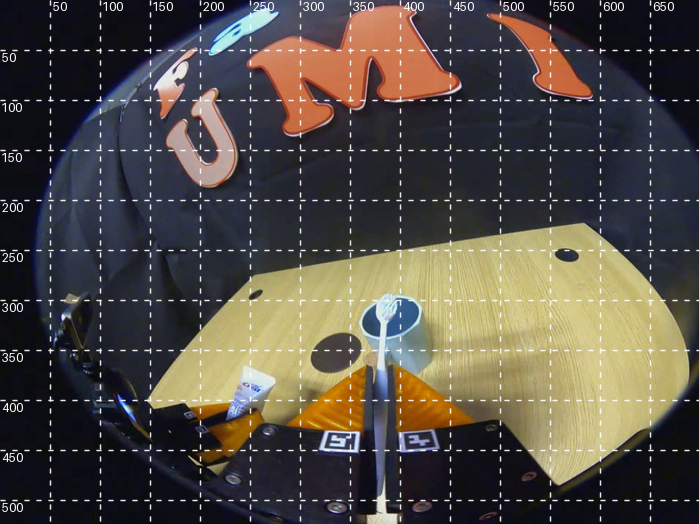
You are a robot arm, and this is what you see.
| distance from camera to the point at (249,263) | 71 cm. |
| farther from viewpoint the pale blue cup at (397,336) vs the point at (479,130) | The point at (479,130). |
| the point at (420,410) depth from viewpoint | 8 cm. |
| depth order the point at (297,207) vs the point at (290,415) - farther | The point at (297,207). |
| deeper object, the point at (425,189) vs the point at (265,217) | The point at (265,217). |
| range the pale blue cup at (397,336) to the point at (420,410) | 12 cm. |
